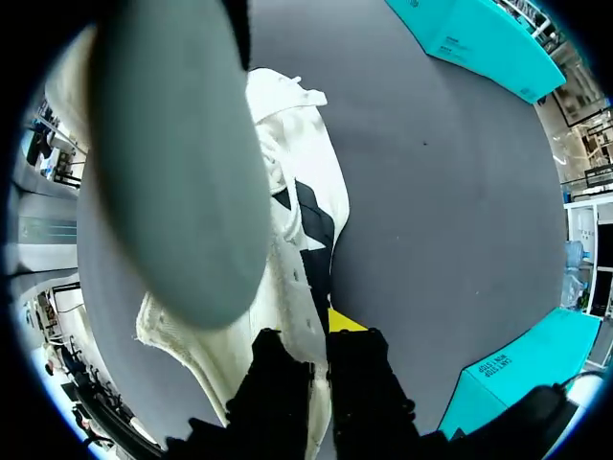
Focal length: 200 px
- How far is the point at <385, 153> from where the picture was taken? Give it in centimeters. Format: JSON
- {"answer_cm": 16.2}
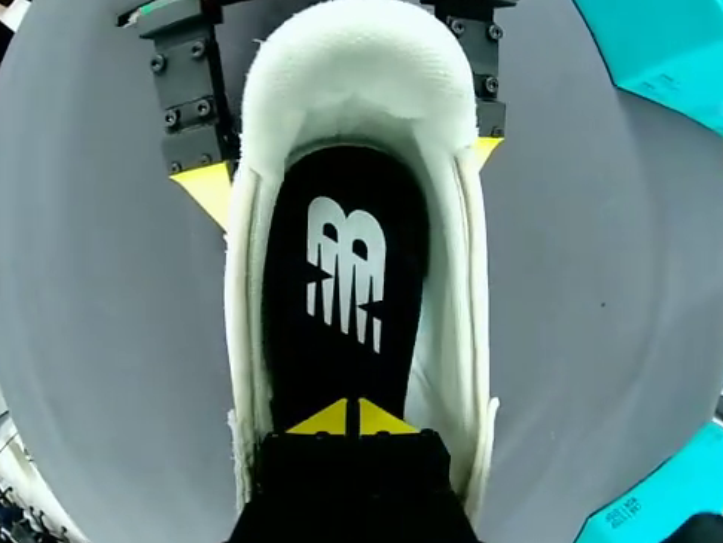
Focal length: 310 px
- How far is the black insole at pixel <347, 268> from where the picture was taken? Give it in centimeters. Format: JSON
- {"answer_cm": 11.1}
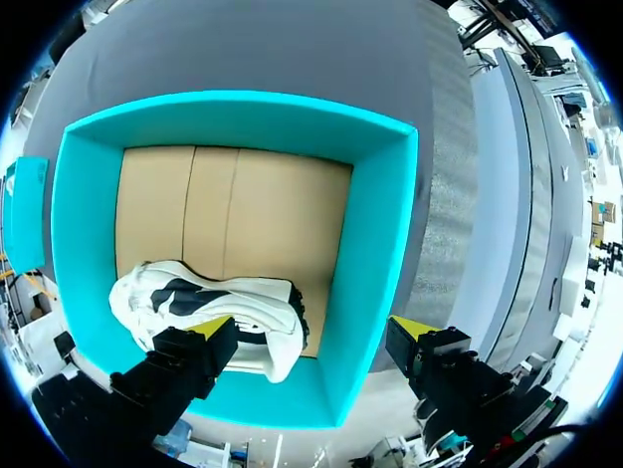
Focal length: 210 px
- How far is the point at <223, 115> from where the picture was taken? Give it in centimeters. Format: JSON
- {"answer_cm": 13.6}
